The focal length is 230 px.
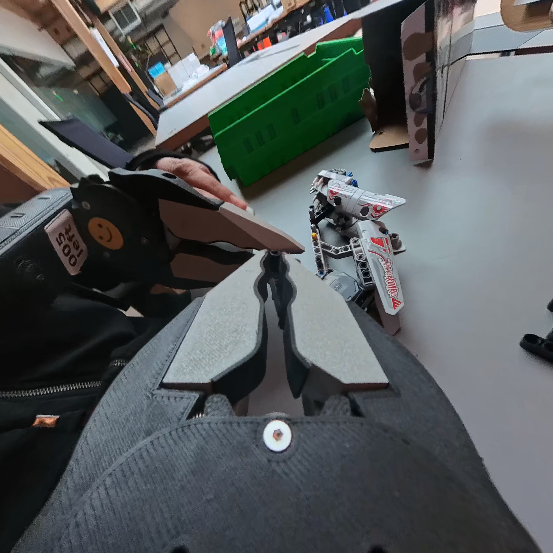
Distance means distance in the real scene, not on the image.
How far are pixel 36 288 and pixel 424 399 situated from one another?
0.179 m

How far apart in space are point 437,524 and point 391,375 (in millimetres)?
31

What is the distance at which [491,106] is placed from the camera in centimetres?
29.4

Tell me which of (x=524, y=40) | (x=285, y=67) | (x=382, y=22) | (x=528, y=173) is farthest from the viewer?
(x=285, y=67)

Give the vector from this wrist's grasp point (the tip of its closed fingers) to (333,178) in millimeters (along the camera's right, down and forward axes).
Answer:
(58, -86, 83)

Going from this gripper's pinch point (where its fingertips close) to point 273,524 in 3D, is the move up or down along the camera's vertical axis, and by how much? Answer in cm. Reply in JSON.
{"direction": "down", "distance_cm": 5.5}

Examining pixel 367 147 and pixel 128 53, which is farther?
pixel 128 53

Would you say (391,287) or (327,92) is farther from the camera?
(327,92)

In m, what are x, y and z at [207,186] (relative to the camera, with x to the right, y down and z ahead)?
(-0.056, -0.073, 0.188)

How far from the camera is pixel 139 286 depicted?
1.080 ft

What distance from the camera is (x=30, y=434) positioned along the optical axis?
0.190 m

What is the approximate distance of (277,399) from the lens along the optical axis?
183mm

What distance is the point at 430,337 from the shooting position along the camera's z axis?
16.5cm

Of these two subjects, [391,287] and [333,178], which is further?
[333,178]

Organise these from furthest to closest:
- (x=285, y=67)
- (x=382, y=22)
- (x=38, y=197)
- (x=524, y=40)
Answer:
(x=285, y=67), (x=524, y=40), (x=382, y=22), (x=38, y=197)

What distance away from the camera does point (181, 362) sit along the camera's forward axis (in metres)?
0.070

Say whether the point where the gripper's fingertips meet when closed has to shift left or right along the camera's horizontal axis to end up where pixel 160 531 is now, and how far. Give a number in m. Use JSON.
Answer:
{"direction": "left", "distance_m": 0.018}

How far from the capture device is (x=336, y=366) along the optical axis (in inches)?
2.71

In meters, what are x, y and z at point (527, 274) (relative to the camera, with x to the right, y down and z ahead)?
(0.177, -0.001, 0.164)

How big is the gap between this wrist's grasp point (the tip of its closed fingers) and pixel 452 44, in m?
0.353

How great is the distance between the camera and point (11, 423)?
0.183m

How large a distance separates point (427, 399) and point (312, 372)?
1.19 inches

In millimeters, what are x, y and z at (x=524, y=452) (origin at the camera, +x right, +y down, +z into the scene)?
(124, 88, 116)

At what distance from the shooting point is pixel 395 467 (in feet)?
0.149

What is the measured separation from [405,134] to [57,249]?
1.345ft

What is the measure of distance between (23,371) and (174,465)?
0.953ft

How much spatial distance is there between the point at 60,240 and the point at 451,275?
278 mm
